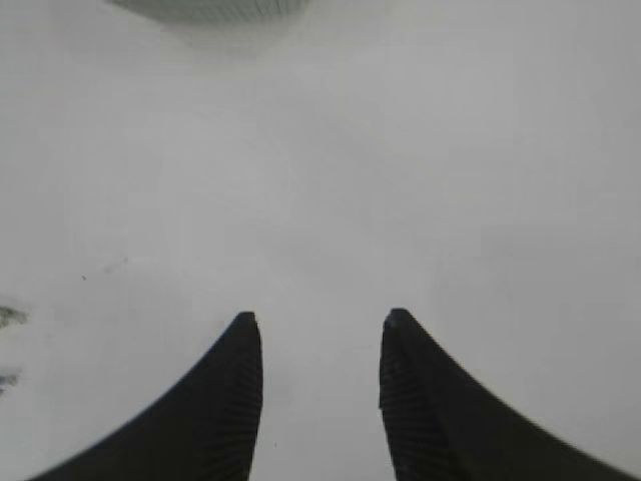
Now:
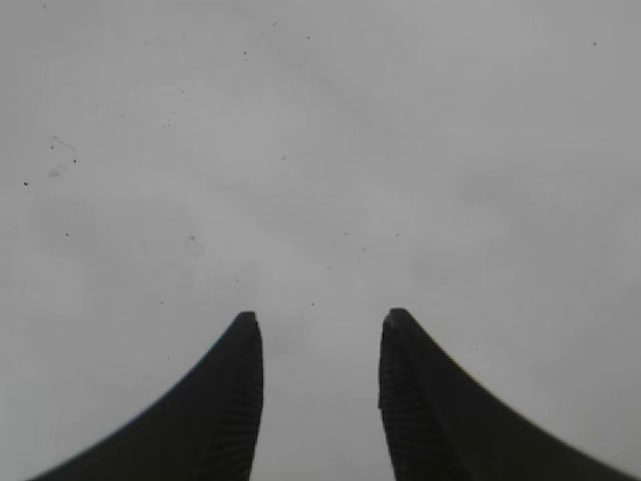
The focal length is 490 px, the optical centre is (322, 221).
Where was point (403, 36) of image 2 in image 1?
[398, 174]
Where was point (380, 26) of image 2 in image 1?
[380, 167]
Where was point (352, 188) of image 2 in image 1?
[360, 293]
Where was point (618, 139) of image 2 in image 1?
[578, 254]
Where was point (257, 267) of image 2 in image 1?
[280, 359]
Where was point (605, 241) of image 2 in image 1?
[576, 339]
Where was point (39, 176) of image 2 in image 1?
[105, 283]
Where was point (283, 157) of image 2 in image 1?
[304, 267]
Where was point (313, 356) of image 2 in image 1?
[328, 441]
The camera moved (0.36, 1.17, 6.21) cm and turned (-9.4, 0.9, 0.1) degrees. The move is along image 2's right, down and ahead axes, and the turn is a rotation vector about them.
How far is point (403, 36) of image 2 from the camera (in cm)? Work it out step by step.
Match in image 1: (398, 174)
Lens distortion: small
Corrected for the turn = (398, 174) rotated by (9.4, -0.9, -0.1) degrees = (392, 91)
Parallax in y = 91 - 36 = 55 px
Pixels from centre = 91 - 221 = -130 px
Depth = (focal length * move down - pixels from centre * move ahead) / parallax = (490 * 1.17 - (-130) * 6.21) / 55 = (573.3 - (-807.3)) / 55 = 1380.6 / 55 = 25.1 cm
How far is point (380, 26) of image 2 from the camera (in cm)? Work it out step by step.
Match in image 1: (380, 167)
Lens distortion: small
Corrected for the turn = (380, 167) rotated by (9.4, -0.9, -0.1) degrees = (374, 83)
Parallax in y = 83 - 26 = 57 px
Pixels from centre = 83 - 221 = -138 px
Depth = (focal length * move down - pixels from centre * move ahead) / parallax = (490 * 1.17 - (-138) * 6.21) / 57 = (573.3 - (-856.98)) / 57 = 1430.28 / 57 = 25.1 cm
